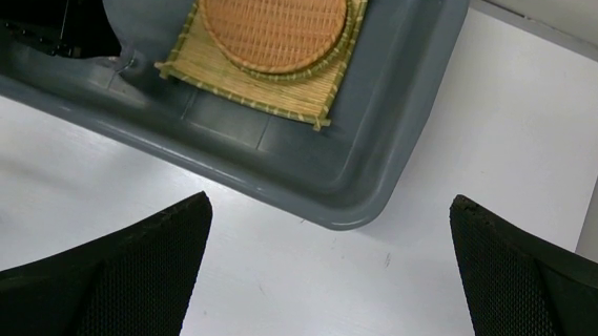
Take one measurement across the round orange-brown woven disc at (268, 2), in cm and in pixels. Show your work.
True size ≈ 17.8 cm
Edges: (200, 2), (346, 2)
Size in the image = 346 − 200 = 146 px
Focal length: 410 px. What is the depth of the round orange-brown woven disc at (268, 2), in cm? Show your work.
Distance = focal length × true size ÷ size in the image = 410 × 17.8 ÷ 146 = 50.0 cm
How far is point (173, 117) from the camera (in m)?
0.515
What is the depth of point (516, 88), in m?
0.565
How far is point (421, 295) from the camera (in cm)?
52.2
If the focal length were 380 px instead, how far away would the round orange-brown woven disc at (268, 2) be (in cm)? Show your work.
Distance = focal length × true size ÷ size in the image = 380 × 17.8 ÷ 146 = 46.3 cm
